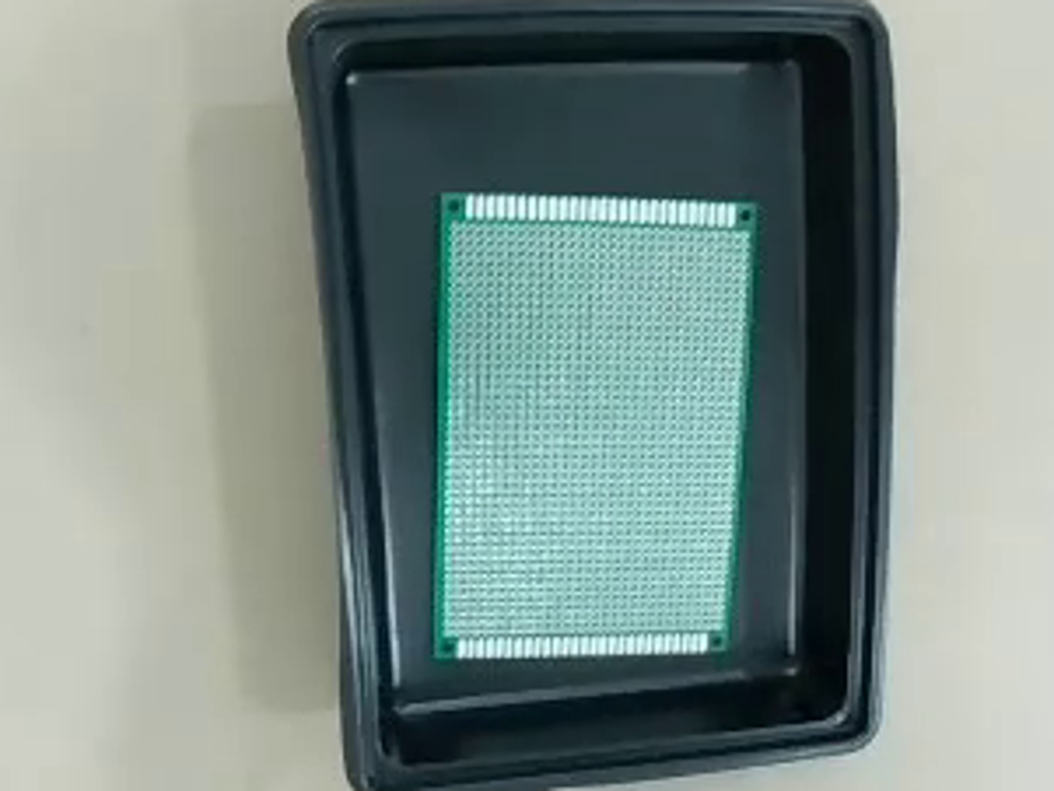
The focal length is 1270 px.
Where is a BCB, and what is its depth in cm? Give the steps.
Pixel: (597, 421)
Edges: (592, 654), (597, 196)
Size in the image = sqrt((597 - 592)^2 + (654 - 196)^2) = 458 px
Actual size ≈ 11.9 cm
Depth = focal length * actual size / size in the image = 1270 * 11.9 / 458 = 33.0 cm
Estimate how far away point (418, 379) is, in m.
0.307
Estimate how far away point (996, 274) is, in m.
0.309
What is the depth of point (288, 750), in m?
0.336
